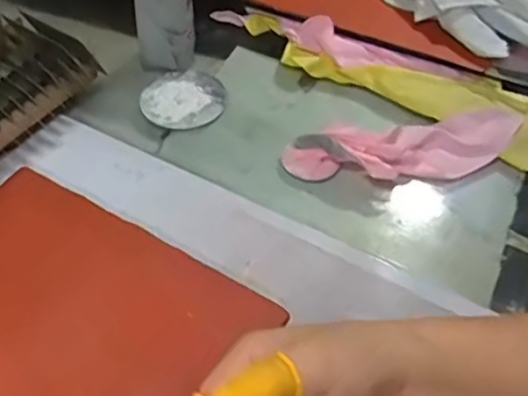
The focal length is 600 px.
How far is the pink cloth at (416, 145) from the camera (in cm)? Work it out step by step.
Endpoints: (281, 158), (520, 130)
Real size ≈ 20.6 cm
Size in pixels = sqrt((520 - 281)^2 + (158 - 130)^2) = 241 px
Distance = focal length * real size / size in pixels = 600 * 20.6 / 241 = 51.3 cm
